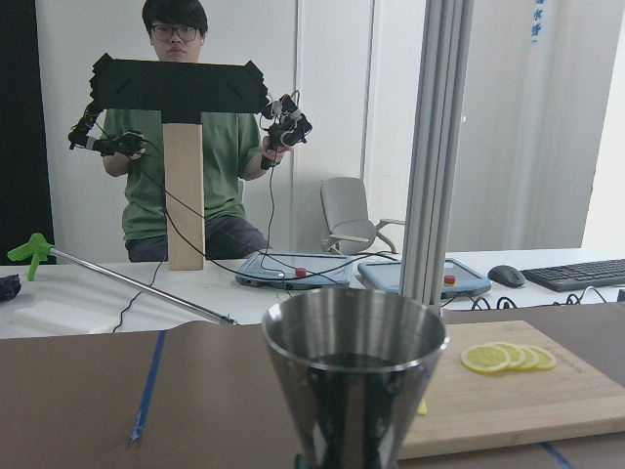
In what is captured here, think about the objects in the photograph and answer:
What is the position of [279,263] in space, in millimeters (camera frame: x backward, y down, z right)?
(-1236, 71, -90)

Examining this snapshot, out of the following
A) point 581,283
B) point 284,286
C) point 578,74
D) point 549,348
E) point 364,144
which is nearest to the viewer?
point 549,348

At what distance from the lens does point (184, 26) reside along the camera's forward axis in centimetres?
147.5

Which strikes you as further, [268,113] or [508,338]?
[268,113]

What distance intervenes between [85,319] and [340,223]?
169.3cm

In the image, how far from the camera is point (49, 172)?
2.267m

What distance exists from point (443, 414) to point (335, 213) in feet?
6.528

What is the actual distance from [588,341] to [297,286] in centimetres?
63.7

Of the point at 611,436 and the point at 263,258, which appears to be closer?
the point at 611,436

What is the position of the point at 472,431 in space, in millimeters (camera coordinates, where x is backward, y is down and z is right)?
(-443, 190, 155)

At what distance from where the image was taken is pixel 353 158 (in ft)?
8.757

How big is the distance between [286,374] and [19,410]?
0.436m

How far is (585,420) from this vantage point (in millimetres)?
464

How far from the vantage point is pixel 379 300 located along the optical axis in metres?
0.221

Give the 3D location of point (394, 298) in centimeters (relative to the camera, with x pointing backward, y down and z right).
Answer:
(-21.9, 3.0, 3.9)

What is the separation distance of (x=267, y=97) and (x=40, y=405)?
950 millimetres

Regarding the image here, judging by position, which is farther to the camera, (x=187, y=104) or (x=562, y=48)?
(x=562, y=48)

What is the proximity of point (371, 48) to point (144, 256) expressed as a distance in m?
1.769

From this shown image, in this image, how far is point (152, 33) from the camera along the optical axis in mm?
1496

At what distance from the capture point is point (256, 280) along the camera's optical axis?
1145 millimetres

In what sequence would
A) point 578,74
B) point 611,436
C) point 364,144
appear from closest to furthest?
point 611,436
point 578,74
point 364,144

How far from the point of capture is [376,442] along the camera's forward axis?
18.0cm

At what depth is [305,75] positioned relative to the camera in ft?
8.188
